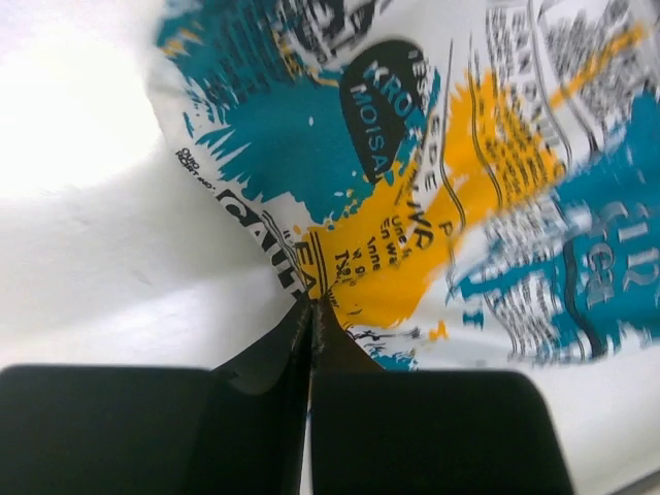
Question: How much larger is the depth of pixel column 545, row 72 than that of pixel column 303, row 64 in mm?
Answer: 27

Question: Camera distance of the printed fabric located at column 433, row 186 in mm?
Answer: 169

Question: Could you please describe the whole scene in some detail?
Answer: A piece of fabric printed with teal, orange, white and black patches and scattered lettering is bunched together at the tips of a dark gripper. The gripper's black jaws fill the bottom of the view. Behind them is a plain, pale surface that looks bright and slightly blurred.

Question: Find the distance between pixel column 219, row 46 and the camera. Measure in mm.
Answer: 134

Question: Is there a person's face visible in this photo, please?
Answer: No, there isn't.

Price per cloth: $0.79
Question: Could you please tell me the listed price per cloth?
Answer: $0.79

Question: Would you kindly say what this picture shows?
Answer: It shows a black gripper at the gathered edge of a colourful, lettered piece of fabric over a pale surface.

